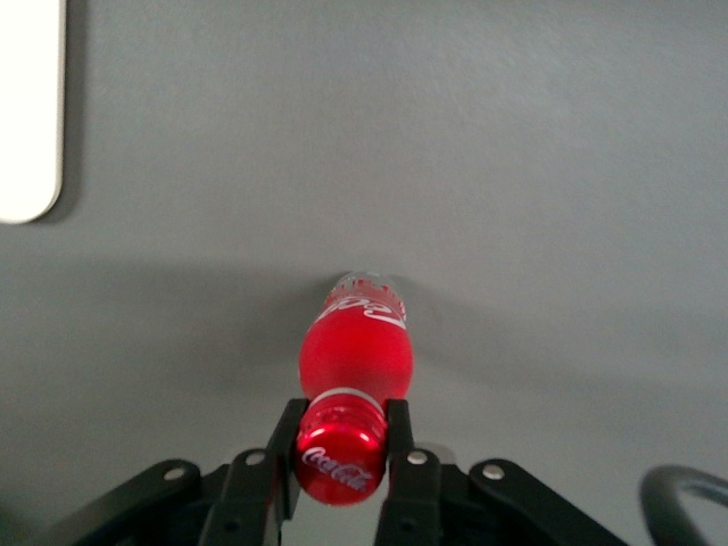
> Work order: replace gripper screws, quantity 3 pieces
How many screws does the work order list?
The work order lists 3 pieces.
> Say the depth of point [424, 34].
29.2cm.
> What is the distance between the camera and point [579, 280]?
32.7cm.
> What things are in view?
A red Coca-Cola bottle, black gripper jaws, a dark curved cable or tube, a white object with a rounded corner, and a plain grey surface.
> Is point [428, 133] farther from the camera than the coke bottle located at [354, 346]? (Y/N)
Y.
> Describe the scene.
A black gripper reaches in from the bottom edge with a red Coca-Cola bottle between its jaws. Behind it is a plain grey surface with soft shadows. Part of a white object shows at the top left, and a dark curved cable or tube is at the lower right.
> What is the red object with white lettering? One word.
Bottle
